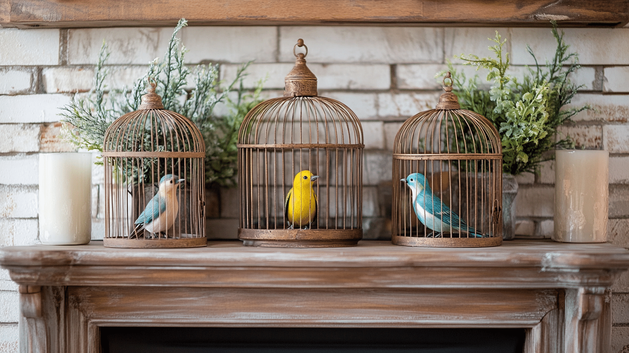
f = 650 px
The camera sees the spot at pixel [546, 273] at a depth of 1109 mm.
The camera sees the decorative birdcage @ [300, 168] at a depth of 1230 mm.
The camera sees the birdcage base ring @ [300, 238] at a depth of 1165 mm.
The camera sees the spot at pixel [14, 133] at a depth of 1390 mm.
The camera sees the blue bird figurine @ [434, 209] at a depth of 1186 mm.
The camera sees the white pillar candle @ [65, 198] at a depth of 1214 mm.
